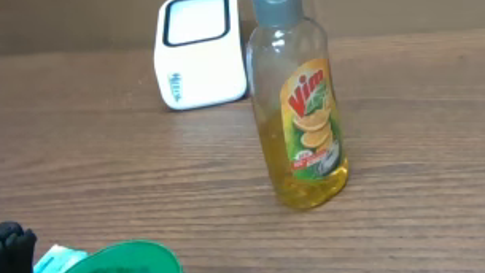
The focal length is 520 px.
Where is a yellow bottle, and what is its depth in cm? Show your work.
Location: (287, 49)
Edges: (251, 98), (331, 85)
Apparent size = √((331 − 251)² + (98 − 85)²) = 81 px
True size ≈ 5.5 cm
Depth = focal length × true size / apparent size = 520 × 5.5 / 81 = 35.3 cm
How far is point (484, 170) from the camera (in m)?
0.378
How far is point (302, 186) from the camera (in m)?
0.363
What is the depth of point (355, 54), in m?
0.590
